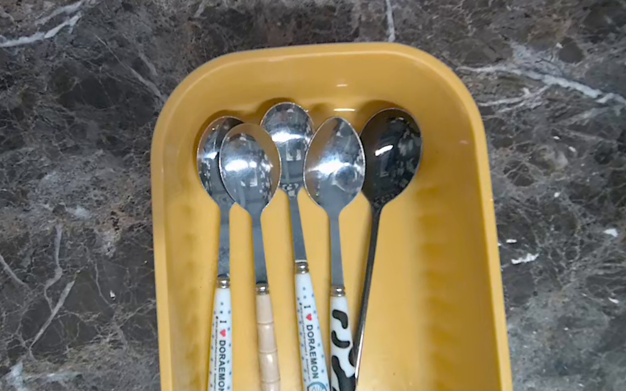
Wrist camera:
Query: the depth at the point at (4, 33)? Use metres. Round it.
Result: It's roughly 0.25 m from the lens.
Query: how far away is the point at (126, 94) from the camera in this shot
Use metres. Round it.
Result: About 0.26 m.
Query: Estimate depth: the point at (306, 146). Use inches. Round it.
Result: Looks like 10 in.
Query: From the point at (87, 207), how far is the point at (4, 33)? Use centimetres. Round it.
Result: Approximately 12 cm.
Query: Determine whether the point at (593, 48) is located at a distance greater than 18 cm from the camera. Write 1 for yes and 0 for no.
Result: 1
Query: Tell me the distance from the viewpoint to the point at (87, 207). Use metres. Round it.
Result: Roughly 0.25 m from the viewpoint.
